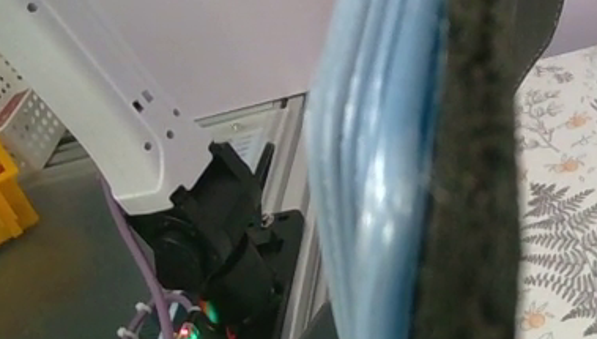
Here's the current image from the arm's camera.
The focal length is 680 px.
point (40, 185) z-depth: 0.915 m.
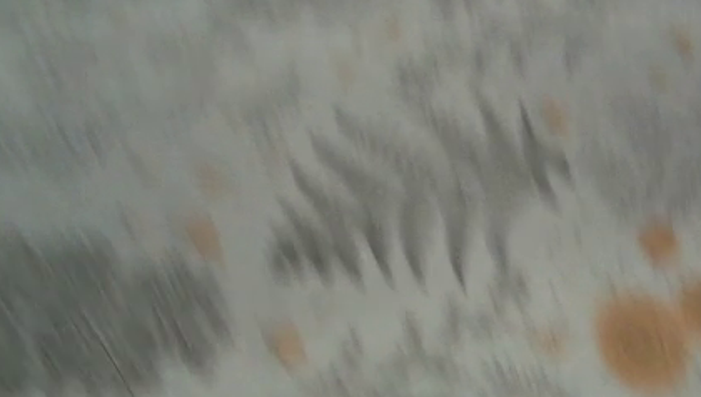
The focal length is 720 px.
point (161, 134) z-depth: 0.327 m.
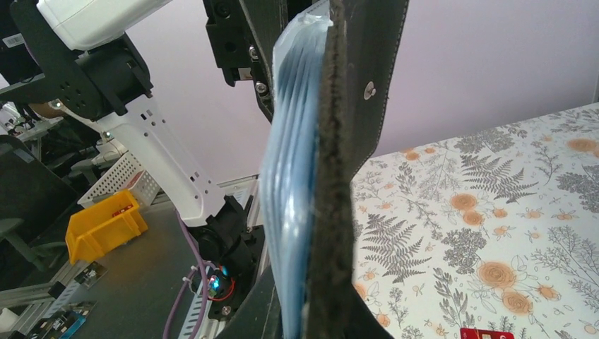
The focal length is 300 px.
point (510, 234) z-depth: 0.440 m.
